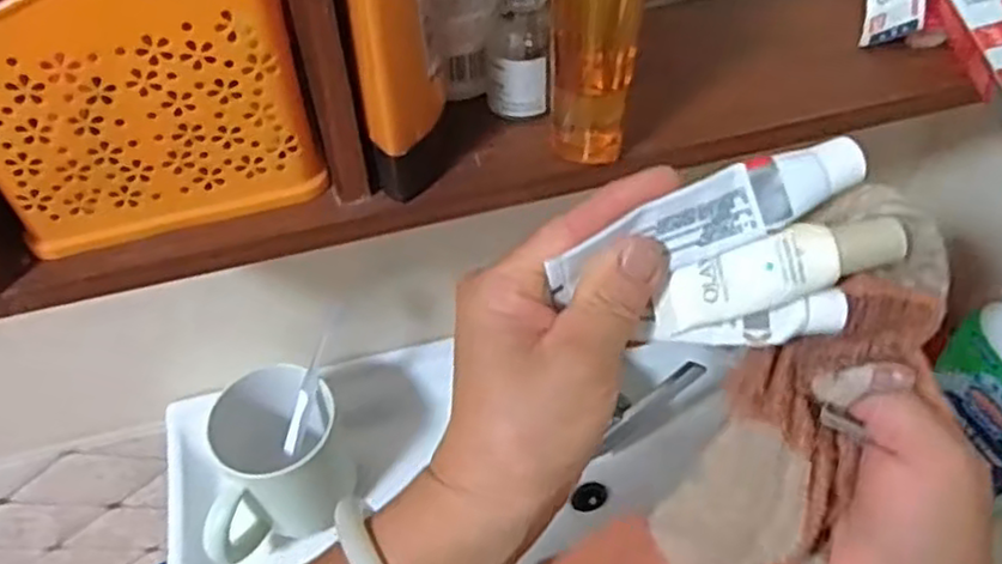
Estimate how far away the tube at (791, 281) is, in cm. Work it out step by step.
Opposite edges: (646, 325), (905, 227)
Actual size: about 9.8 cm
Size in the image = sqrt((905 - 646)^2 + (325 - 227)^2) = 277 px
Focal length: about 800 px
Depth = focal length * actual size / size in the image = 800 * 9.8 / 277 = 28.3 cm
